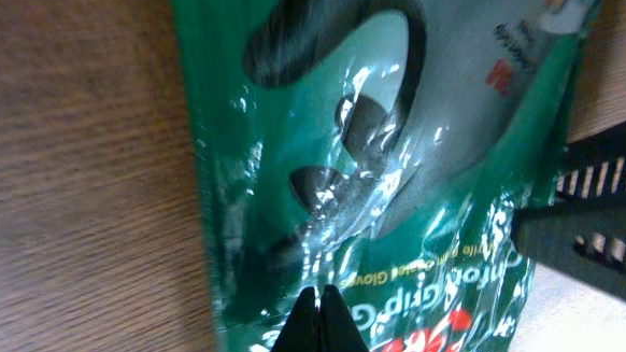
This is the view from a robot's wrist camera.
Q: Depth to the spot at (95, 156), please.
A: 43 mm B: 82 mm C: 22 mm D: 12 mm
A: B
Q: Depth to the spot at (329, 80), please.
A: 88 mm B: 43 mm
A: A
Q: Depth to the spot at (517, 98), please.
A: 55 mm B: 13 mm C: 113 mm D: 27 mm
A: C
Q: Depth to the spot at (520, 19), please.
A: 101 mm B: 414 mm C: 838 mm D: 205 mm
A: A
